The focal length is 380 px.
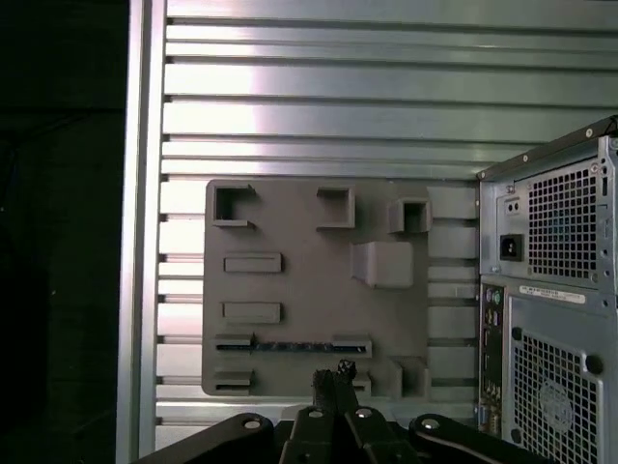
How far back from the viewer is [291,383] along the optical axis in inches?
14.41

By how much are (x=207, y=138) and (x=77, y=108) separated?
1034 mm

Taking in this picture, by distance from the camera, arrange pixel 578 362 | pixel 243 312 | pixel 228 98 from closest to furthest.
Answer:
1. pixel 578 362
2. pixel 243 312
3. pixel 228 98

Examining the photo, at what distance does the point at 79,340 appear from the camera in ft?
3.838

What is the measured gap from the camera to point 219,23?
0.384m

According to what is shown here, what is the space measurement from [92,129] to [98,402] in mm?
851

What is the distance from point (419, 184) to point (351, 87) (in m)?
0.118

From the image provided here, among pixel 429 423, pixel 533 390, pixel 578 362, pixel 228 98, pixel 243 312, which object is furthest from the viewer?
pixel 228 98

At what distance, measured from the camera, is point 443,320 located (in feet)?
1.240

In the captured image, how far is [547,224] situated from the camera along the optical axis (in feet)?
0.955

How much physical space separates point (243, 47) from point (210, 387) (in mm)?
329

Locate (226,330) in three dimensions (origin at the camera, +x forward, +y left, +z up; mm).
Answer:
(365, 79, -90)

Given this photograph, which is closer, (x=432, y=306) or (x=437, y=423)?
(x=437, y=423)

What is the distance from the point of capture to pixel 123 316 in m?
0.370

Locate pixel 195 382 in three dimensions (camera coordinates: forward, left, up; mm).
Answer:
(372, 111, -143)

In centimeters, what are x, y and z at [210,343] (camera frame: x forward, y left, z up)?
(36.3, 9.4, -10.2)

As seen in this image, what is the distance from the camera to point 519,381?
0.301 m

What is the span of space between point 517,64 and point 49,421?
1.475m

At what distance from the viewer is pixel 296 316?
36.8 cm

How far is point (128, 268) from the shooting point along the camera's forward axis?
37.2 cm

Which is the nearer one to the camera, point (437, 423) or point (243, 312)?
point (437, 423)

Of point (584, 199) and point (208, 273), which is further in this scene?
point (208, 273)

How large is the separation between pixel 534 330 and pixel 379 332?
135mm
